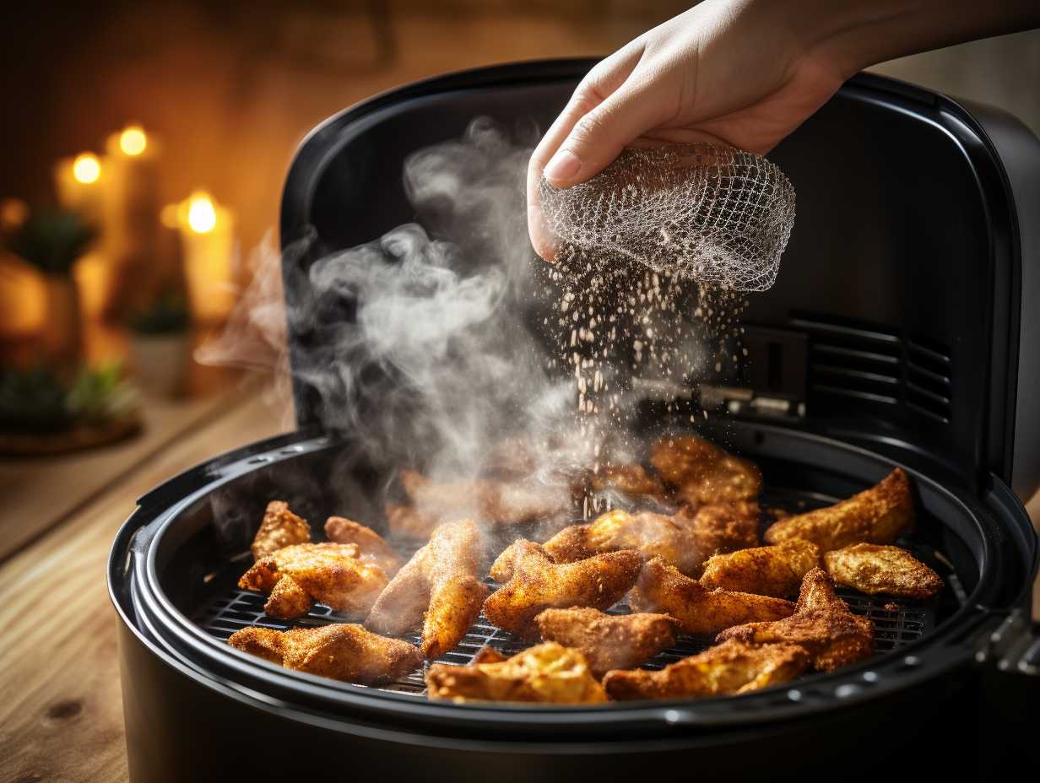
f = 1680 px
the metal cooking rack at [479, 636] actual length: 309 mm
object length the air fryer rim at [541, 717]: 294 mm
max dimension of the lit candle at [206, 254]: 104 mm
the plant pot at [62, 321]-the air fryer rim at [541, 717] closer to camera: The air fryer rim
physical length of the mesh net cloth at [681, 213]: 109 mm
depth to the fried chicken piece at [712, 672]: 619 mm
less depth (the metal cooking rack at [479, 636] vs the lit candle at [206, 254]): The metal cooking rack
